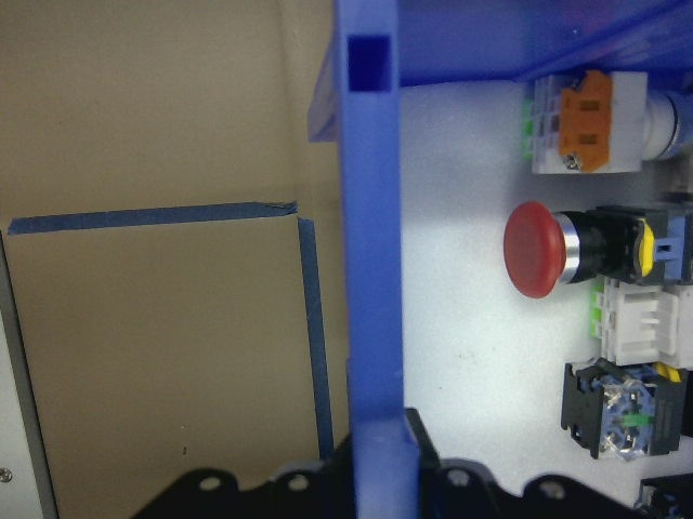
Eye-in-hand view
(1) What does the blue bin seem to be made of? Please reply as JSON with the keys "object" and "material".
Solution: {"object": "blue bin", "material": "plastic"}
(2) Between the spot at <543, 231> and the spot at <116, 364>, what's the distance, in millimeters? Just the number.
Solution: 278
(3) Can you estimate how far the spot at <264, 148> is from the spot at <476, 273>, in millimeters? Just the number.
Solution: 152
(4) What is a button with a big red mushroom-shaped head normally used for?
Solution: It is normally pressed to stop a machine quickly in an emergency.
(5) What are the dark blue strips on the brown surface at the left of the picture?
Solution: Strips of blue tape
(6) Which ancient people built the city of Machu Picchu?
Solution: The Inca built Machu Picchu in the 15th century.
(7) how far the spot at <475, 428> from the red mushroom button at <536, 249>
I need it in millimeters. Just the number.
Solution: 133
